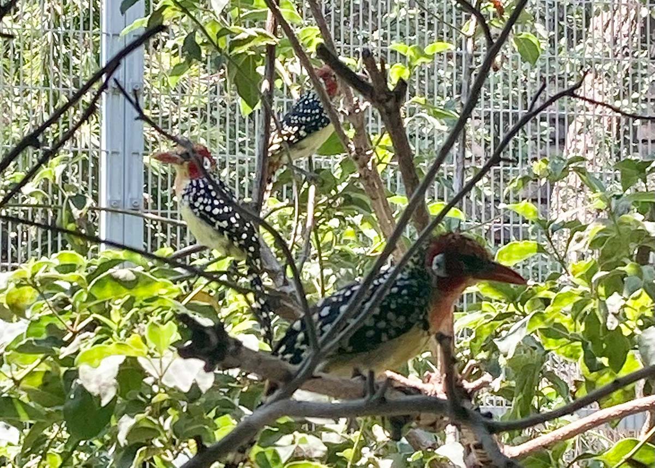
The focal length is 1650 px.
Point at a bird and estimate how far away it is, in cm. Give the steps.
Pixel: (400, 308)
Opposite edges: (290, 363), (491, 256)
Apparent size = √((491 - 290)² + (363 - 256)²) = 228 px
Real size ≈ 13.5 cm
Distance = focal length × real size / apparent size = 1650 × 13.5 / 228 = 97.7 cm
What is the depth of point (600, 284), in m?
0.842
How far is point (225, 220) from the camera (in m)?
1.285
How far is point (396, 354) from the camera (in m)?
0.975
